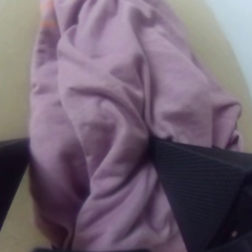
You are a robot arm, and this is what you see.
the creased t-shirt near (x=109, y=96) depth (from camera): 9.4 cm
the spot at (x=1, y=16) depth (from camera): 10.6 cm
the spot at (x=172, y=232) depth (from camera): 10.4 cm
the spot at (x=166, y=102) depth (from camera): 10.3 cm
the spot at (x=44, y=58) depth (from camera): 10.8 cm
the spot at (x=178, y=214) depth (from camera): 8.5 cm
